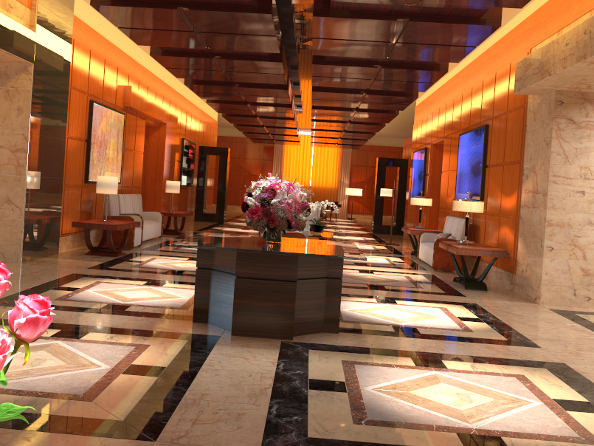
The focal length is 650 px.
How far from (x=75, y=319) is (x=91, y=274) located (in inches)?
108

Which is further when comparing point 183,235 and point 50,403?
point 183,235

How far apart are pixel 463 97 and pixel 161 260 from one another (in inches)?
276

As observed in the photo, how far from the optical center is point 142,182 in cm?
1670

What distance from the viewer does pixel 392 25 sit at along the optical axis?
25.4 ft

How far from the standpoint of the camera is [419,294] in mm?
8587

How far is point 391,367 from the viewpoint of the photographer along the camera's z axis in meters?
4.88

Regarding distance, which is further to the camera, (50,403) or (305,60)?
(305,60)

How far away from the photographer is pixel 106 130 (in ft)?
39.7

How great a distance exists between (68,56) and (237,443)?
27.4 ft

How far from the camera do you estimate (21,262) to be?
8907 mm

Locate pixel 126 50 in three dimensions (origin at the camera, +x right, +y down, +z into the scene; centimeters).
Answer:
(-354, -357, 1332)

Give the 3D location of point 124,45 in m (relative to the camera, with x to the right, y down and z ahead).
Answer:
(-3.53, -3.63, 13.13)

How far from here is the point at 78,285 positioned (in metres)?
7.43

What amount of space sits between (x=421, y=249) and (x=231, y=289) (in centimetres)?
765

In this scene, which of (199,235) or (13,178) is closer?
(199,235)

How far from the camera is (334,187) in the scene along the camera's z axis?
32960 millimetres

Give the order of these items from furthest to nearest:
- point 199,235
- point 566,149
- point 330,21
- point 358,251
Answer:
point 566,149, point 330,21, point 199,235, point 358,251

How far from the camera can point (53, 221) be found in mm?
9906

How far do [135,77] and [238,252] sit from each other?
31.8 feet

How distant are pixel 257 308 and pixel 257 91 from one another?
9035 mm

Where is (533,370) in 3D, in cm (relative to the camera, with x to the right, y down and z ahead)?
(181, 112, 511)

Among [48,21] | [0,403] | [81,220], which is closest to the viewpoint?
[0,403]
